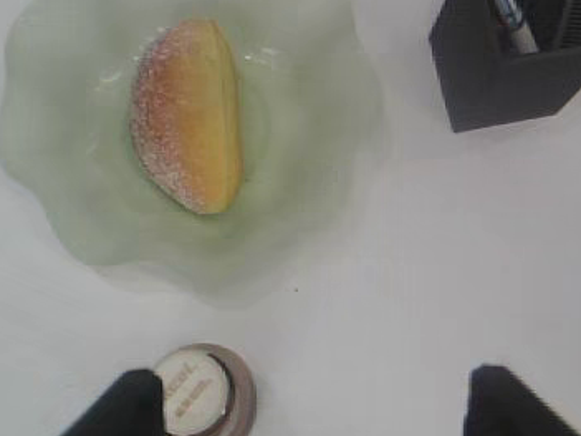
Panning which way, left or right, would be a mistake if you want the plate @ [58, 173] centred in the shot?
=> right
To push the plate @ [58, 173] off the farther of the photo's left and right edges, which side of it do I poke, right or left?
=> left
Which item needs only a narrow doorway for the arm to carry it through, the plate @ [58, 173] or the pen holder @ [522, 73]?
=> the pen holder
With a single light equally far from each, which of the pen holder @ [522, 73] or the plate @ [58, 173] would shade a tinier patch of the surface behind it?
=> the pen holder
